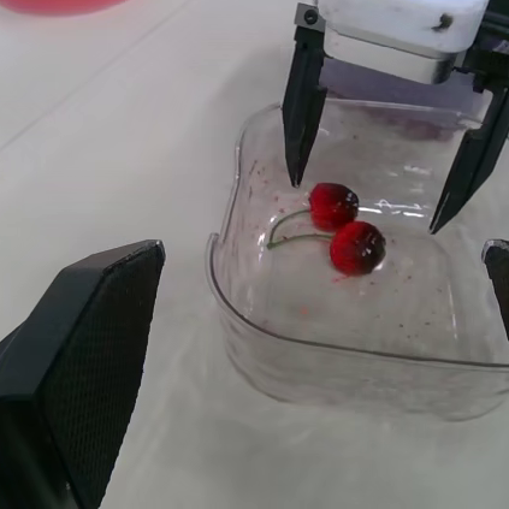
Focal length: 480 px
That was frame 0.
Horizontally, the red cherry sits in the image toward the right.
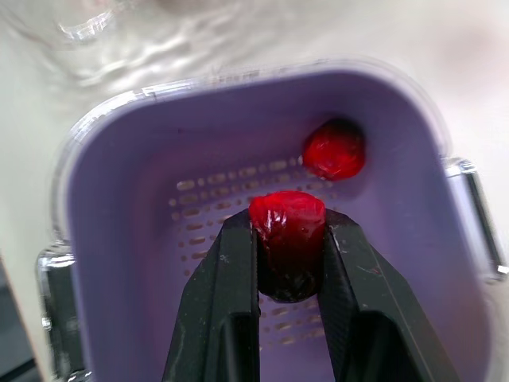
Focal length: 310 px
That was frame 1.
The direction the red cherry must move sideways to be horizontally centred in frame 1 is left.
